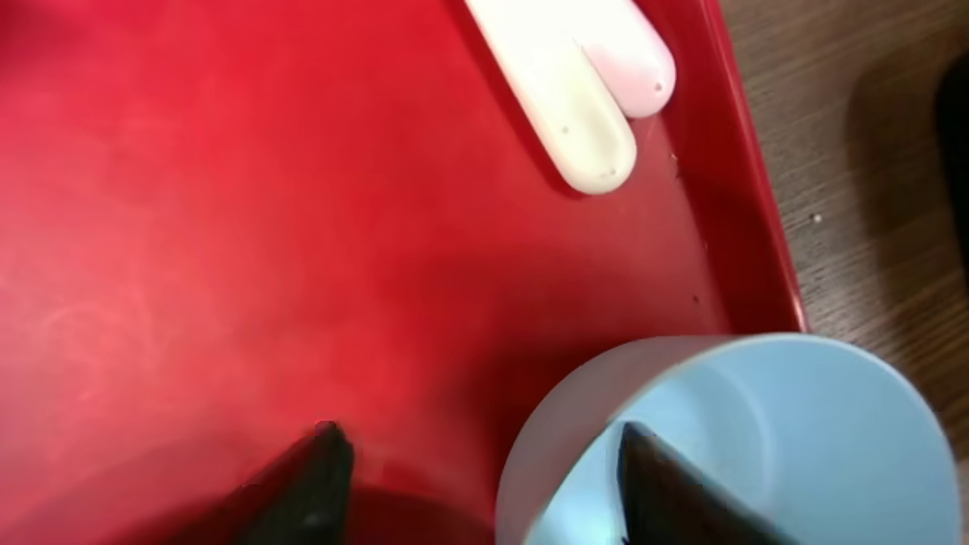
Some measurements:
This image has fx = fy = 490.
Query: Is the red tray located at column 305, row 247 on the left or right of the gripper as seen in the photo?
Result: Left.
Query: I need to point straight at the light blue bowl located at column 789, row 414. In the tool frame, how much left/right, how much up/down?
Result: Right by 9.3 centimeters, down by 3.1 centimeters.
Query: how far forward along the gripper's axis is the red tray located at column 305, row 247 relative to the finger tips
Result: 4.5 centimeters.
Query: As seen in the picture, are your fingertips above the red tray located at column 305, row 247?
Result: No.
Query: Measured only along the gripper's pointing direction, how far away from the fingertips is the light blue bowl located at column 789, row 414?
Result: 4.4 centimeters.
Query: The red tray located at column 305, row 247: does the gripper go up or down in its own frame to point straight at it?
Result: Up.
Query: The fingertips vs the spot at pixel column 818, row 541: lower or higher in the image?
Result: Higher.
